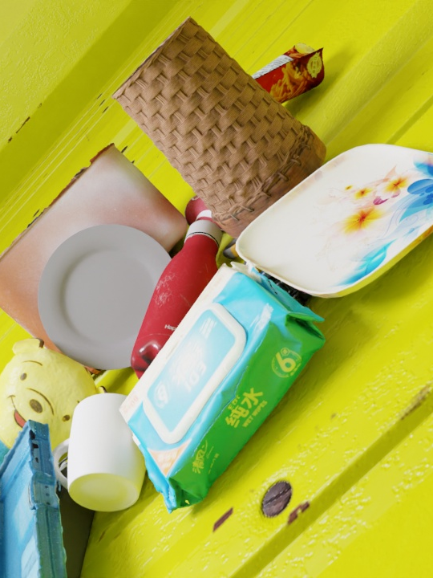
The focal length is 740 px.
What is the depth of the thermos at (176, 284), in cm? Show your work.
Edge pixels: (216, 224), (131, 368)
Physical span across the line of sight ≈ 19.0 cm
Span in pixels = √((216 − 131)² + (368 − 224)²) = 167 px
Depth = focal length × physical span / span in pixels = 740 × 19.0 / 167 = 84.2 cm
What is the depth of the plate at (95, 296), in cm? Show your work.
Edge pixels: (129, 226), (78, 362)
Physical span across the line of sight ≈ 17.9 cm
Span in pixels = √((129 − 78)² + (362 − 226)²) = 145 px
Depth = focal length × physical span / span in pixels = 740 × 17.9 / 145 = 91.4 cm
